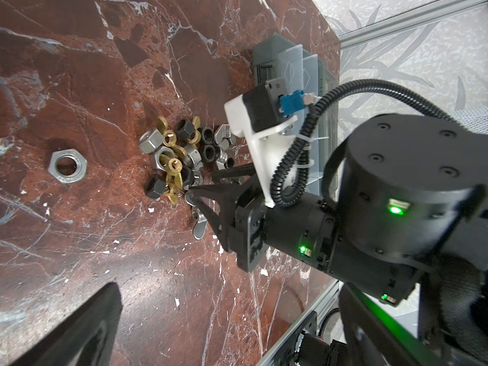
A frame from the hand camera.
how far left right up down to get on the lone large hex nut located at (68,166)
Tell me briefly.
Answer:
Approximately 13.3 cm left and 1.3 cm up.
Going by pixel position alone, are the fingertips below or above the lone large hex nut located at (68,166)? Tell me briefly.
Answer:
The fingertips appear below the lone large hex nut located at (68,166) in the camera image.
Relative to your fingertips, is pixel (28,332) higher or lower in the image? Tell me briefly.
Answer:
In the image, pixel (28,332) appears lower than the fingertips.
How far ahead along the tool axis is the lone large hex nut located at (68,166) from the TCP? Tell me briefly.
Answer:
Roughly 9.7 cm ahead of the tips.
